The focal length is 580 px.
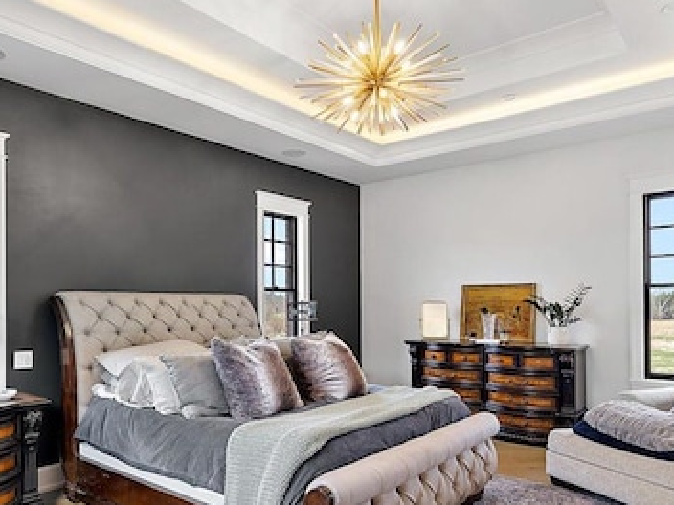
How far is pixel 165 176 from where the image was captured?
4861 mm

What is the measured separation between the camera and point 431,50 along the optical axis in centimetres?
477

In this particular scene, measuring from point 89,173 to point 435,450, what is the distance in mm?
3156

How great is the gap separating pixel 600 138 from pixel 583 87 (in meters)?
0.78

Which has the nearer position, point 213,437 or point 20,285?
point 213,437

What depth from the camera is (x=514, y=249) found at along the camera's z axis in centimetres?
627

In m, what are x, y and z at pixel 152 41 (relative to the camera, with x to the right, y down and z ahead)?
(-1.30, -1.46, 4.01)

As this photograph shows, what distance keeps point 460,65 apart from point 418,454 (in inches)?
133

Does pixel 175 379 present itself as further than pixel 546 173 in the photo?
No

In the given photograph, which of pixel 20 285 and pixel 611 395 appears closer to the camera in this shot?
pixel 20 285

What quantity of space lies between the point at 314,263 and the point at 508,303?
209cm

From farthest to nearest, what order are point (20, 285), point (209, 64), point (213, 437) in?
1. point (209, 64)
2. point (20, 285)
3. point (213, 437)

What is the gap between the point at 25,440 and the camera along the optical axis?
3.17 m

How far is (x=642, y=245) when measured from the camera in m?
5.65

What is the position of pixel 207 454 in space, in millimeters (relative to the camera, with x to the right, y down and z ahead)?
(-639, 994, 2700)

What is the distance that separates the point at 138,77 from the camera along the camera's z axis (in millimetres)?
3897

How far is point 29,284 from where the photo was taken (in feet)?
12.4

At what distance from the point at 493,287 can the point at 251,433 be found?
13.9ft

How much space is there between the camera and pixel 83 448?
11.6 feet

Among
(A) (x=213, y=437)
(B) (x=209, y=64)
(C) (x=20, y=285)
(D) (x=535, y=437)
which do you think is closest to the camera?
(A) (x=213, y=437)

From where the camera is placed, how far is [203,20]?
3.70m

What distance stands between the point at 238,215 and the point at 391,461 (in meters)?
3.42

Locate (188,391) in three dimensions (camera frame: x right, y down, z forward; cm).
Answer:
(-87, 81, 320)
